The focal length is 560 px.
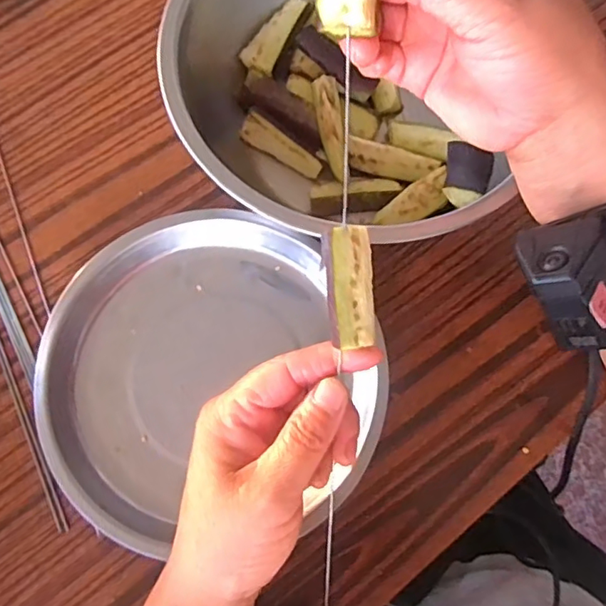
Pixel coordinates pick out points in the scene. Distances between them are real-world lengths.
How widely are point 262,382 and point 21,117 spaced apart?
0.257 m

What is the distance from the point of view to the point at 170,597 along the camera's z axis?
22.9cm

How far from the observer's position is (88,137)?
0.360 metres

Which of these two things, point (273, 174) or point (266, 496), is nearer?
point (266, 496)

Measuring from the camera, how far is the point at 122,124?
0.364 metres

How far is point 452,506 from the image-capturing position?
1.019ft

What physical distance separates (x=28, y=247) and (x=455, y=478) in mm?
288

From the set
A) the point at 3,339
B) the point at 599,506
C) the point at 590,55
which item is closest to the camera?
the point at 590,55

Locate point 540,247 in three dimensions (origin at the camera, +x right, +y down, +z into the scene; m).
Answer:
(0.095, -0.022, 0.222)

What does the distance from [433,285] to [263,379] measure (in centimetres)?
14.7

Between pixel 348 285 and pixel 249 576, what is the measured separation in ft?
0.405

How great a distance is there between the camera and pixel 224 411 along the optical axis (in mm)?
236

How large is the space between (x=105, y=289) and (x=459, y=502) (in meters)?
0.235

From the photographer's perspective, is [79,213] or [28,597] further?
[79,213]

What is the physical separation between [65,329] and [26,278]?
52mm

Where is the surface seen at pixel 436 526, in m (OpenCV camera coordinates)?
(0.074, 0.124, 0.308)

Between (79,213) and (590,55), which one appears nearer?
(590,55)

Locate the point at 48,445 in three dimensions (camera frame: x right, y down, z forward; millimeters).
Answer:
(-134, 75, 294)

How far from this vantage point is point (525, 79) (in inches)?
8.09

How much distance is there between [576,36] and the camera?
200mm

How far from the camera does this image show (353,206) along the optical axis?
346 mm

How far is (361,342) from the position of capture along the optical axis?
9.11 inches

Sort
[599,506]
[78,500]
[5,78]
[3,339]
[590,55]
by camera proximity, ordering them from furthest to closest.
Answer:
[599,506], [5,78], [3,339], [78,500], [590,55]
